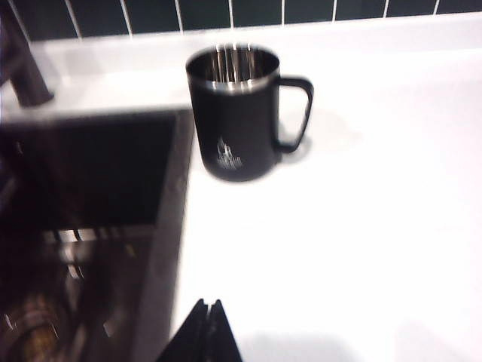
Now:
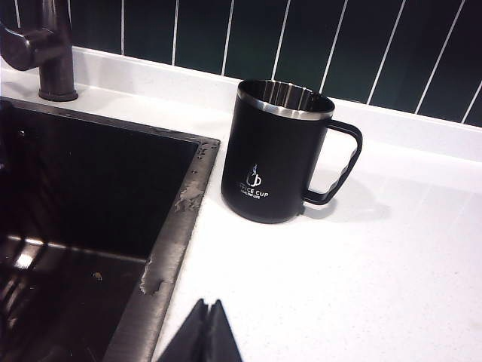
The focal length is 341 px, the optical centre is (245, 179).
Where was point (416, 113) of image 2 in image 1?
[385, 16]
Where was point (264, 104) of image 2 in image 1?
[214, 84]
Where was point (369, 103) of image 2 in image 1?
[335, 19]
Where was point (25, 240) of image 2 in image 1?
[58, 232]
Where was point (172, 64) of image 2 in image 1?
[129, 33]
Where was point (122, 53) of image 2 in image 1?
[79, 36]
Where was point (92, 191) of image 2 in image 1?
[98, 179]
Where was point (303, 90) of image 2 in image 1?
[249, 52]
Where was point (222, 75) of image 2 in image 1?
[181, 30]
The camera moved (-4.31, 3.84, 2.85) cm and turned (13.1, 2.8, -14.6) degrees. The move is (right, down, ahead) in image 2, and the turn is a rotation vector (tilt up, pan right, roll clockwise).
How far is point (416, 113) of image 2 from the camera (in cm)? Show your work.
Same point in image 1: (385, 16)
Lens distortion: small
Without the rotation = (385, 16) rotated by (-13.1, -2.8, 14.6) degrees = (382, 139)
Parallax in x = 382 - 416 = -34 px
Pixels from centre = 382 - 245 = 137 px
Depth = (focal length * move right - pixels from centre * move ahead) / parallax = (341 * (-4.31) - 137 * 2.85) / (-34) = (-1469.71 - 390.45) / (-34) = -1860.16 / (-34) = 54.7 cm
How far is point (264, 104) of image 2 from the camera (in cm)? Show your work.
Same point in image 1: (214, 84)
Lens distortion: small
Without the rotation = (214, 84) rotated by (-13.1, -2.8, 14.6) degrees = (213, 157)
Parallax in y = 157 - 104 = 53 px
Pixels from centre = 157 - 179 = -22 px
Depth = (focal length * move down - pixels from centre * move ahead) / parallax = (341 * 3.84 - (-22) * 2.85) / 53 = (1309.44 - (-62.7)) / 53 = 1372.14 / 53 = 25.9 cm
